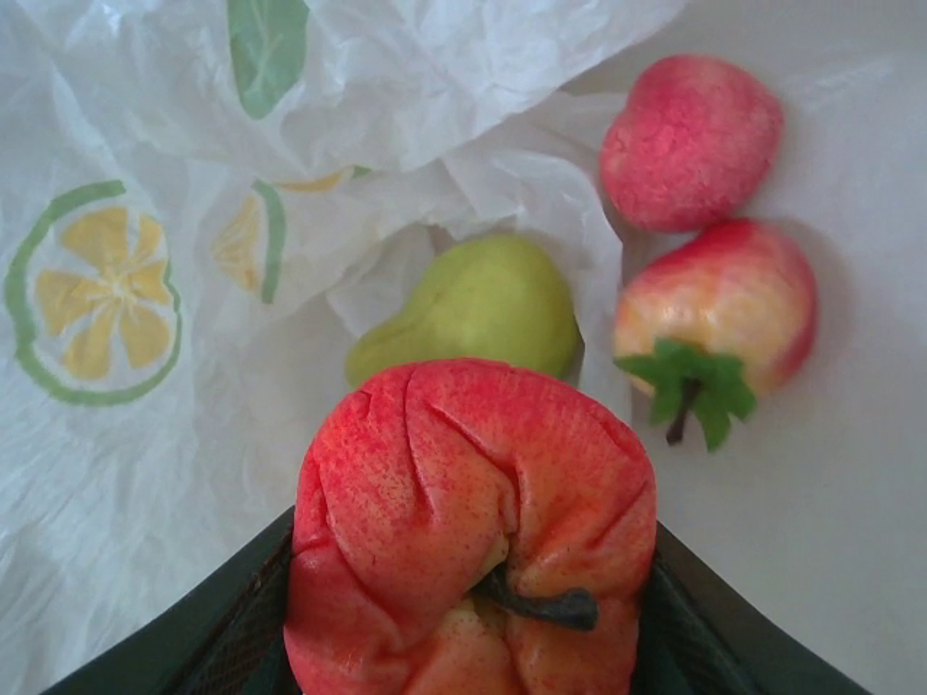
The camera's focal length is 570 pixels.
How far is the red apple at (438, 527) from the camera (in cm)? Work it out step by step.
Actual size ~ 4.9 cm
Edges: (294, 527), (655, 527)
Size in pixels = 655 - 294 = 361 px
Distance from the camera = focal length * actual size / size in pixels = 570 * 4.9 / 361 = 7.7 cm
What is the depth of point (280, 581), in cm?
7.4
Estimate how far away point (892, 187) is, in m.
0.20
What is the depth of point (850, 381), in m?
0.19
